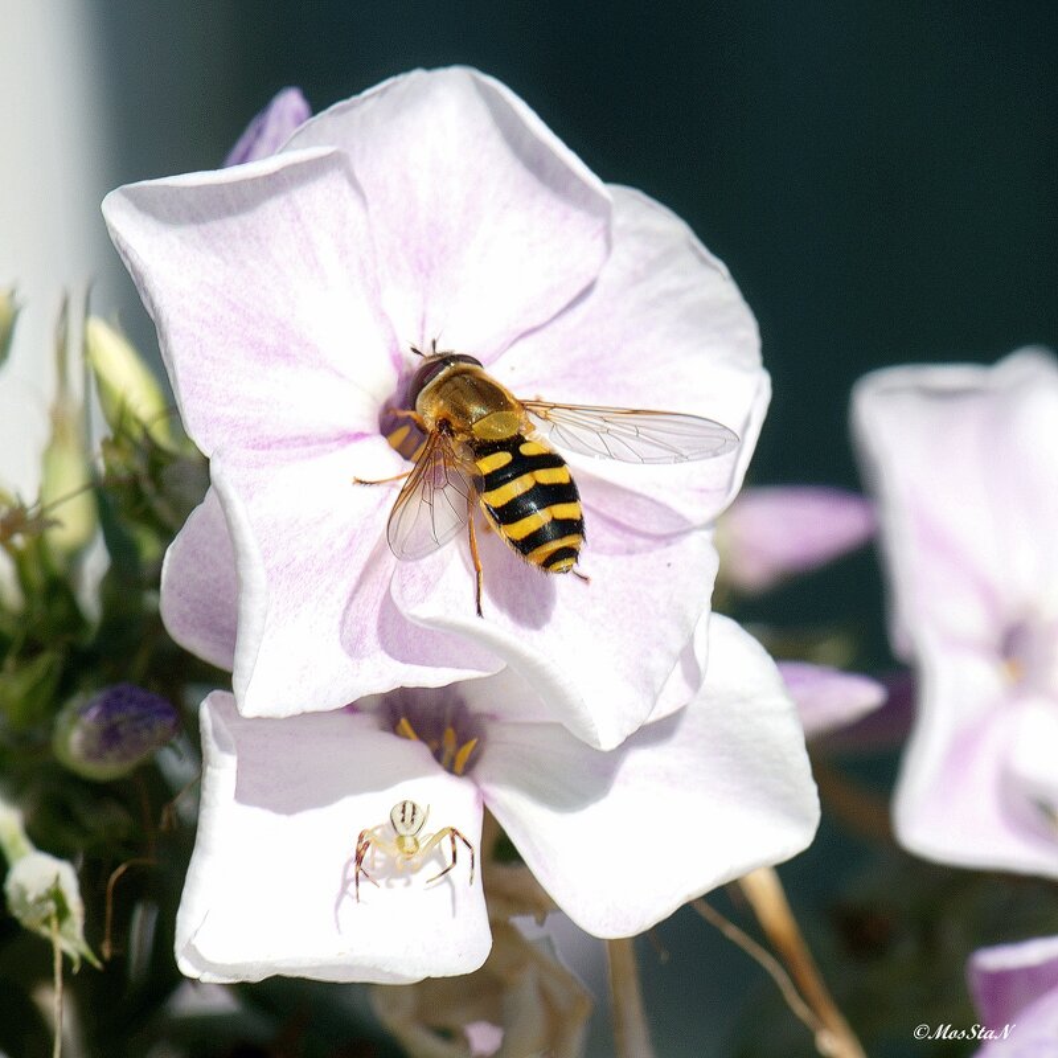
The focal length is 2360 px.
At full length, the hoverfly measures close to 2 cm.
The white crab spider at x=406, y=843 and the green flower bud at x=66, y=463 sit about 3 cm from each other.
